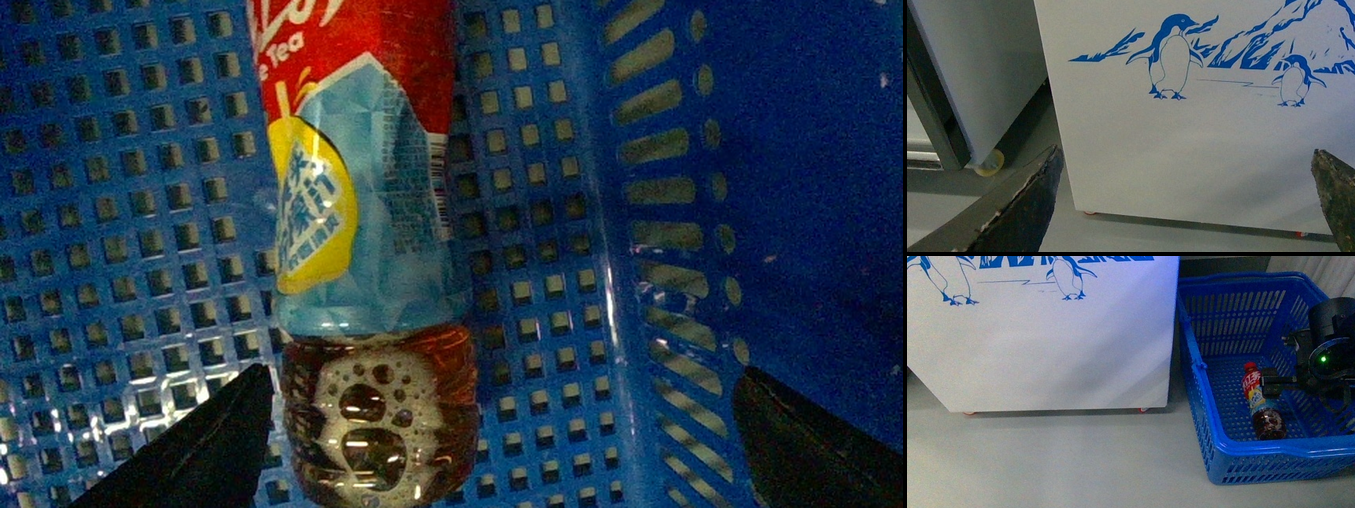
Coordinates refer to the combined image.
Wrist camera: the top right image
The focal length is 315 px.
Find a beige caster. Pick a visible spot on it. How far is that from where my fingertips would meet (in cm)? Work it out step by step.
Where the fingertips would meet: pixel (1186, 158), depth ~ 10.2 cm
Beige caster: pixel (989, 165), depth ~ 73.9 cm
Ahead = object depth - fingertip depth = 73.9 - 10.2 = 63.7 cm
Right of the fingertips ~ -41.1 cm
Down from the fingertips ~ 15.0 cm
Straight-line distance = sqrt(ahead**2 + right**2 + down**2) = sqrt(63.7**2 + (-41.1)**2 + 15.0**2) = 77.3 cm
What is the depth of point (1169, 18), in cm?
39.1
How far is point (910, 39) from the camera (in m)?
0.492
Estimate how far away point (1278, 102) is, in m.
0.439
